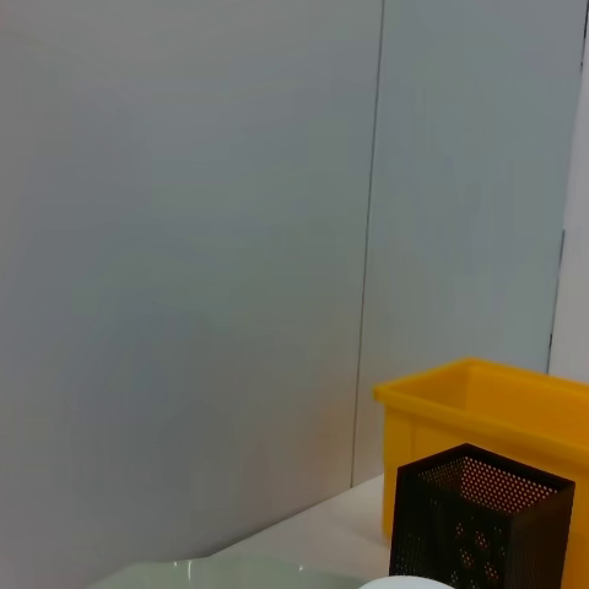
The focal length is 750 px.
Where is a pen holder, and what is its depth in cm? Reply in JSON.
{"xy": [475, 522], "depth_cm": 39.7}
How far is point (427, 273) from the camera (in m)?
0.704
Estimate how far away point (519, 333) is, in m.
0.869
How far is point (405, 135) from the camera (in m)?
0.645
